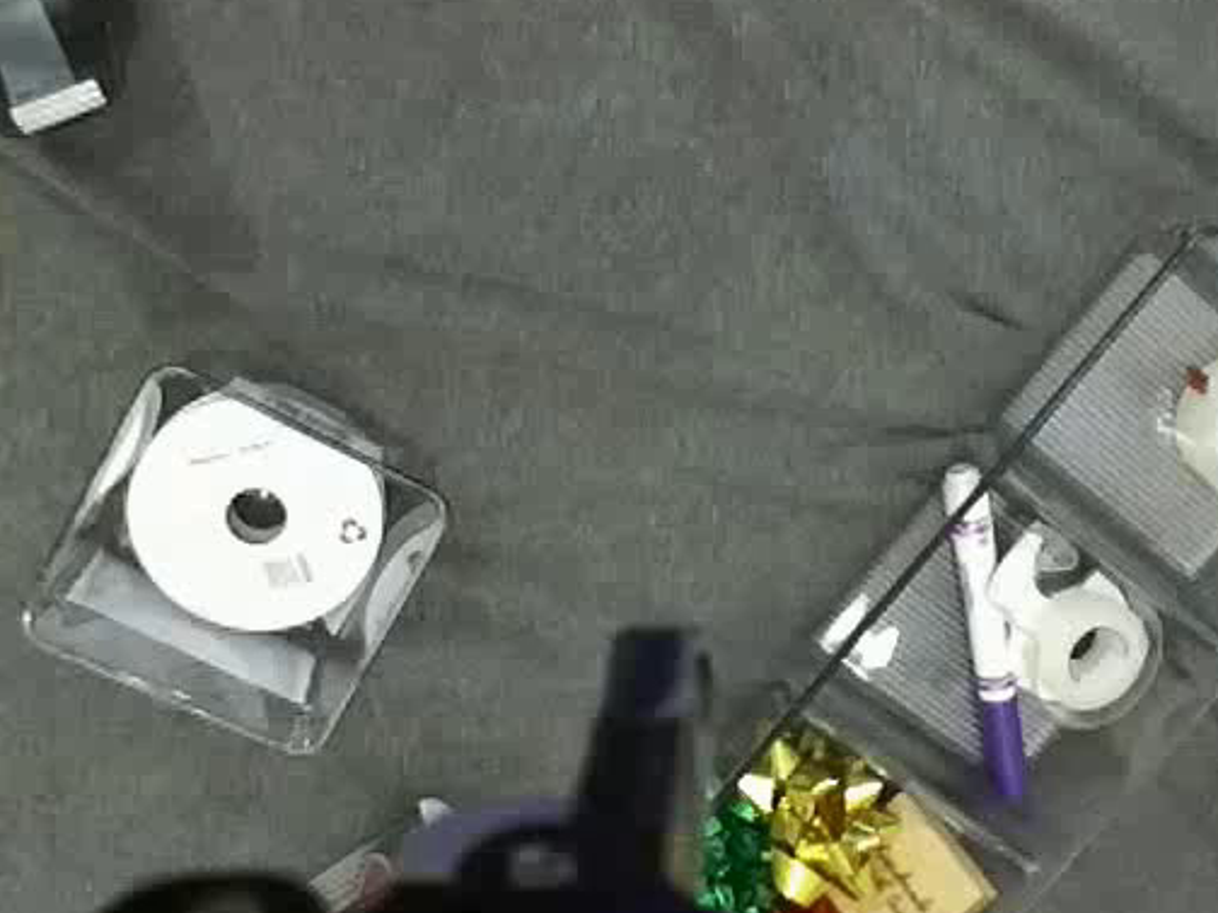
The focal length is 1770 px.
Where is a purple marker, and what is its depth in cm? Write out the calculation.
Location: (970, 513)
Endpoints: (960, 463), (1014, 804)
Apparent size = √((1014 − 960)² + (804 − 463)²) = 345 px
Actual size ≈ 13.6 cm
Distance = focal length × actual size / apparent size = 1770 × 13.6 / 345 = 69.8 cm
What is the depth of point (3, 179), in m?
0.577
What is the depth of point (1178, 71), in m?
0.629
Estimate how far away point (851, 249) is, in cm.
63.1
